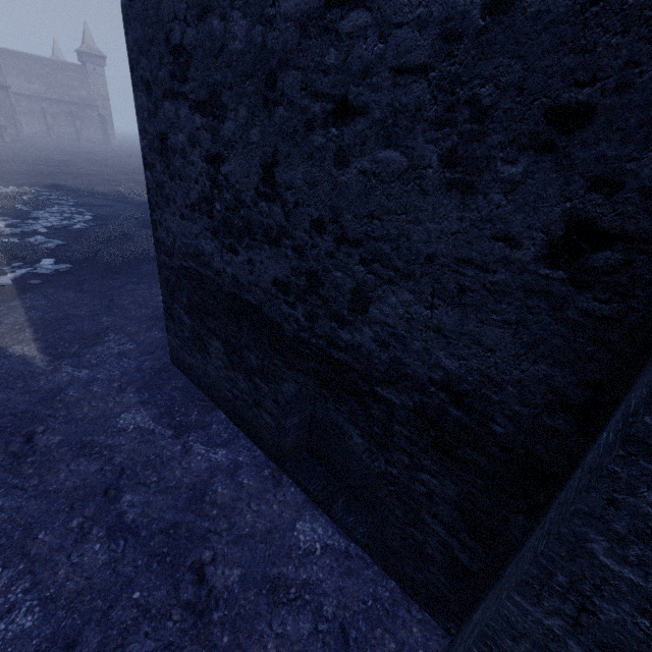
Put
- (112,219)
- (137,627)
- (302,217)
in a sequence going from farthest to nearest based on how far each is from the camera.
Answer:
1. (112,219)
2. (137,627)
3. (302,217)

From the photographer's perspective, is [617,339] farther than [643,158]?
Yes

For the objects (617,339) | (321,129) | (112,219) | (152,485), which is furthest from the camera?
(112,219)

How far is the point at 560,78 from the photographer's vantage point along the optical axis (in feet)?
4.83

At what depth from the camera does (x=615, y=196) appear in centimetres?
147

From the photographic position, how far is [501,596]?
1.72 m

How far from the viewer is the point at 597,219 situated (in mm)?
1535

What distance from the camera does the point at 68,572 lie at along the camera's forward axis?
3.36 m

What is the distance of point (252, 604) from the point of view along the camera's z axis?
329 cm

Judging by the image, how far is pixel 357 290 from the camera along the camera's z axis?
2676mm

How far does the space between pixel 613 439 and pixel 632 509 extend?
9.2 inches

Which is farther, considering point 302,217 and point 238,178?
point 238,178

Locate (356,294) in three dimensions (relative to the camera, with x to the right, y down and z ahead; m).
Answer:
(0.25, -0.26, 2.70)

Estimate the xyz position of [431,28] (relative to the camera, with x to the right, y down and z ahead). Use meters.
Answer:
(0.57, -1.60, 1.75)

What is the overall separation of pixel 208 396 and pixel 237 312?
2.37 meters

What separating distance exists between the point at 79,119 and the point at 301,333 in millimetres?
86172

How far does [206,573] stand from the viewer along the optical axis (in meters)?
3.48

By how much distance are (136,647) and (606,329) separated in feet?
14.5

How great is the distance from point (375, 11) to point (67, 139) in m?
86.2

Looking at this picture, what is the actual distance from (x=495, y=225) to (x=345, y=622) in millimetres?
3862

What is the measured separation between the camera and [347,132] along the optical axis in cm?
229

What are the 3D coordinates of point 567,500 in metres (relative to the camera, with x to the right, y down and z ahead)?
(1.05, 0.76, 1.42)

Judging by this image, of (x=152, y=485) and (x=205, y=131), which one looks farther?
(x=152, y=485)
